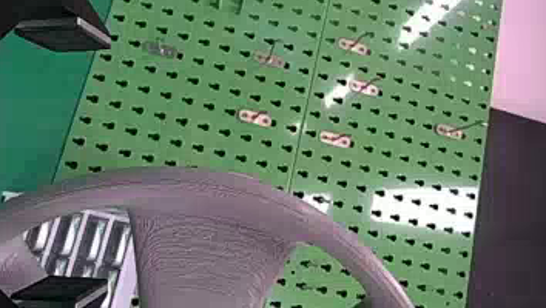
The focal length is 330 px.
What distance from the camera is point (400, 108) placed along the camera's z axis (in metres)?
0.850

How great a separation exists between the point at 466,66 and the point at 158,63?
2.616 ft

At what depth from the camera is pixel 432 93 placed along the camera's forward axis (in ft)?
2.912

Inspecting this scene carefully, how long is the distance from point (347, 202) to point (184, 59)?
505mm

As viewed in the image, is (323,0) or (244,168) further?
(323,0)

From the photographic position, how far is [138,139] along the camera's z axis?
71.7 cm

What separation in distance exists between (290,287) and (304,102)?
42.7 cm

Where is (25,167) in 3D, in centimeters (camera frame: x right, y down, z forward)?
(-43.5, 2.3, 56.7)

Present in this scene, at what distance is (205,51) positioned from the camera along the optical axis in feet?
2.547

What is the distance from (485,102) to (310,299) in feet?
2.266

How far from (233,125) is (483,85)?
2.250 feet

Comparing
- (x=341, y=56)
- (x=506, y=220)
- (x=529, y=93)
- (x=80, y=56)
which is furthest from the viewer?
(x=529, y=93)

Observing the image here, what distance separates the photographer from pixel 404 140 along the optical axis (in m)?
0.847

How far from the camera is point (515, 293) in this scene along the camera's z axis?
2.948ft

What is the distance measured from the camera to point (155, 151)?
28.34 inches

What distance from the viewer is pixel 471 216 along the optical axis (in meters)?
0.852

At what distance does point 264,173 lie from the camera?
2.492ft

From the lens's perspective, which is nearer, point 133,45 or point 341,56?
point 133,45

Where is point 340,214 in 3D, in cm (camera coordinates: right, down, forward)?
(15.6, 14.3, 77.9)

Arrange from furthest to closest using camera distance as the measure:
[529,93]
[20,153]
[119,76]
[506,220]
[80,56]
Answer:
[529,93], [506,220], [119,76], [80,56], [20,153]

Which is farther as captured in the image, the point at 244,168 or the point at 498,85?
the point at 498,85

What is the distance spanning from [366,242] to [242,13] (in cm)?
62.2

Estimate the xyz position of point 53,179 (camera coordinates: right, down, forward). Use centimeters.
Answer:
(-45.5, 5.3, 67.1)
